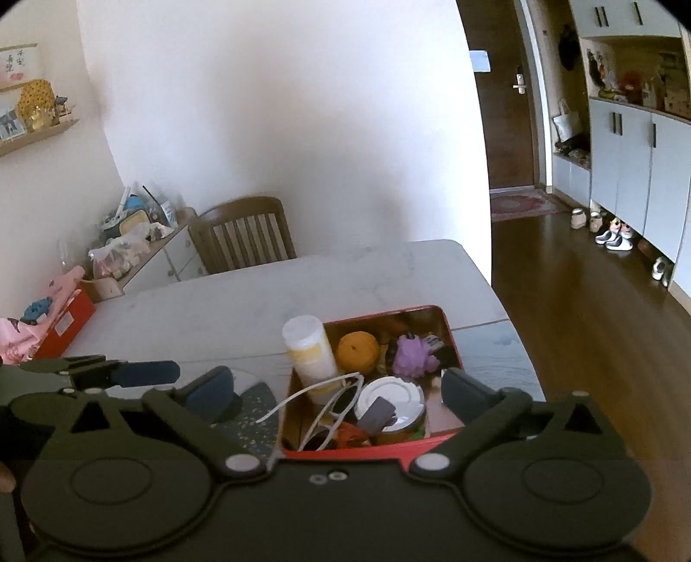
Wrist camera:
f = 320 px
### Find the difference in distance from the camera, point (198,161) versus point (258,515). Answer in inches. Tell me briefly.
Point (198,161) is 45.3 inches farther back.

### Camera-to-point (531,251) range? Answer in inches. Tell me briefly.
Point (531,251) sits about 70.8 inches away.

### Say how far point (483,215) is from point (198,161). Answer in inches. Tell me briefly.
Around 48.7 inches, point to point.

